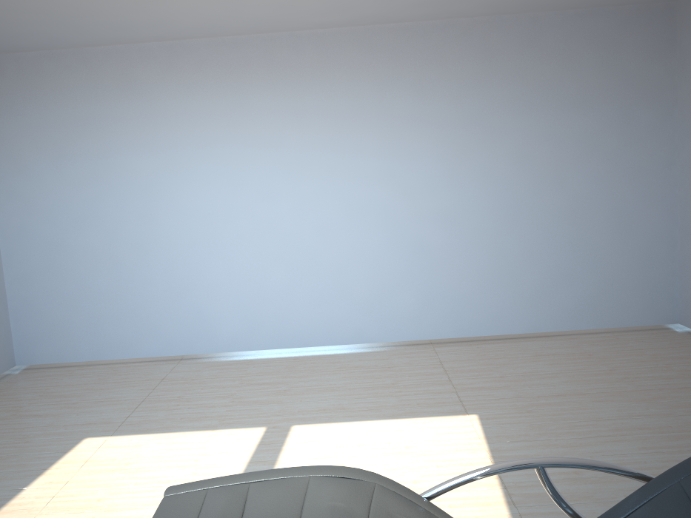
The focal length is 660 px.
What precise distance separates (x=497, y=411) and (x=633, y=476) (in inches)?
91.2

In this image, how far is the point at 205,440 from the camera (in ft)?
13.7

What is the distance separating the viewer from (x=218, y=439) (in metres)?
4.18

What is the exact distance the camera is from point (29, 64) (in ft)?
19.4

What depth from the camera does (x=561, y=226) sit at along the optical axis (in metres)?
6.08

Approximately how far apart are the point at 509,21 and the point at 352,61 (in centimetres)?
143

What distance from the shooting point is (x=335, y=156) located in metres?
6.01

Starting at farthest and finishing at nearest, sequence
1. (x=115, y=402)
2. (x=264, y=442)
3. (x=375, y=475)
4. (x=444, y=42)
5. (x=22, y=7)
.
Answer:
(x=444, y=42), (x=115, y=402), (x=22, y=7), (x=264, y=442), (x=375, y=475)

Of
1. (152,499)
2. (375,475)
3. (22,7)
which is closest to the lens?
(375,475)

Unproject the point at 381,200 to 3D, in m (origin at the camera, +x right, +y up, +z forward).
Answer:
(0.33, 0.53, 6.05)

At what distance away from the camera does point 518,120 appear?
5967mm

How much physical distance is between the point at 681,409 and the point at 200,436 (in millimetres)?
3066

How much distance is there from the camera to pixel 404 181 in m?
6.03

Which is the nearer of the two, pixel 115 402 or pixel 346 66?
pixel 115 402

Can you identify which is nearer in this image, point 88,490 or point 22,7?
point 88,490

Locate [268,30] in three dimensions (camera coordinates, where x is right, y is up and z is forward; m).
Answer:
(-0.68, 2.01, 5.78)

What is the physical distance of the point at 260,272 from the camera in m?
6.13

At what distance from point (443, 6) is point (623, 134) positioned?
6.67ft

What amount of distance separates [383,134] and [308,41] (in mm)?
1060

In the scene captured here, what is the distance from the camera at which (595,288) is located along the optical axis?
6147 mm

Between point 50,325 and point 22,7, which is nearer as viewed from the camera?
point 22,7

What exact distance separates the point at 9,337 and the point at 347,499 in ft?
17.6

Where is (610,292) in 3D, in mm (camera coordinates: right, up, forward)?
(2463, -314, 6151)
